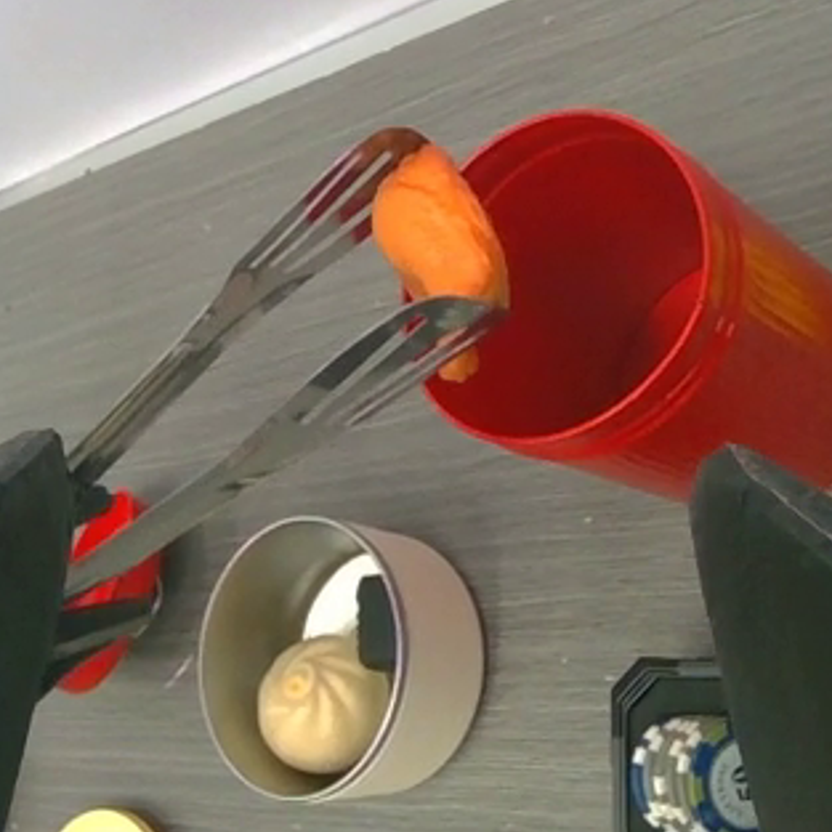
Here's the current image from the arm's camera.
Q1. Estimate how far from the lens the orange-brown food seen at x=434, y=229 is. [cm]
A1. Approx. 26.5cm.

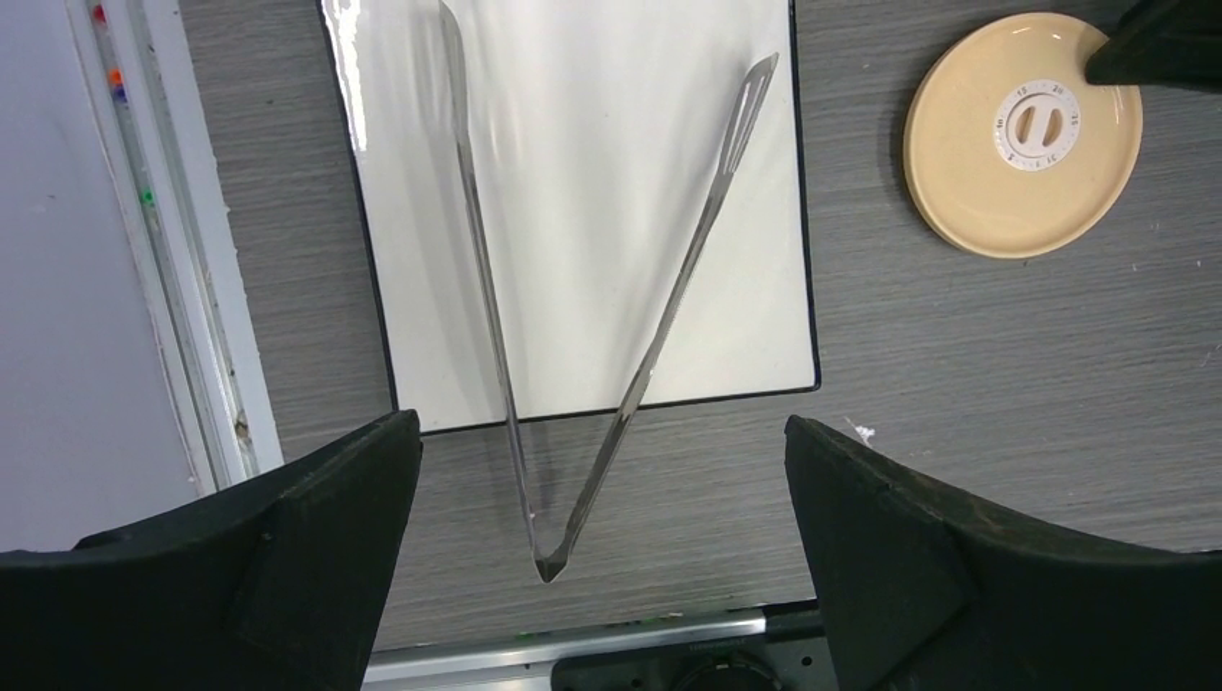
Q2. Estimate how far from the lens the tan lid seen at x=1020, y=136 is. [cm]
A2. Approx. 30.6cm.

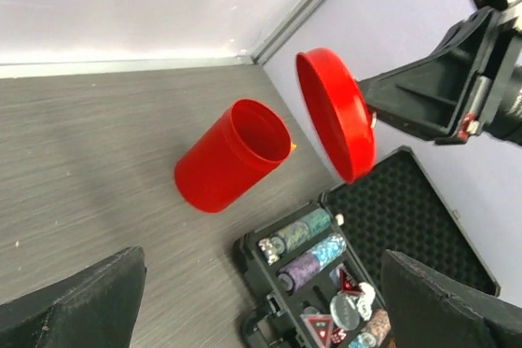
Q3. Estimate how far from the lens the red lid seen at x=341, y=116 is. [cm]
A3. Approx. 27.1cm.

